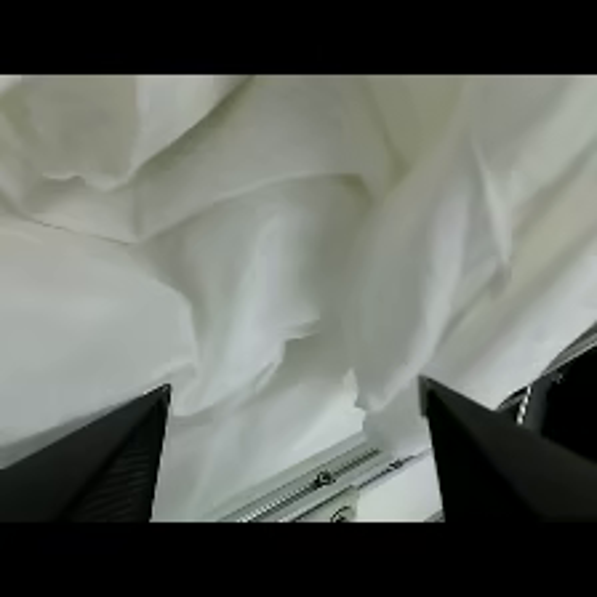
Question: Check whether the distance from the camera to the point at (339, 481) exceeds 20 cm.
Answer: Yes.

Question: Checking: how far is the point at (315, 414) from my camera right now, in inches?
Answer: 13.0 in.

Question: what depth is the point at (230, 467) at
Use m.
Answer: 0.310 m.

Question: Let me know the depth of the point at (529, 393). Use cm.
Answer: 50.3 cm.

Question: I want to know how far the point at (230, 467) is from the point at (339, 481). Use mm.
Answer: 94 mm.

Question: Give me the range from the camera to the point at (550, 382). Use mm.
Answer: 522 mm.

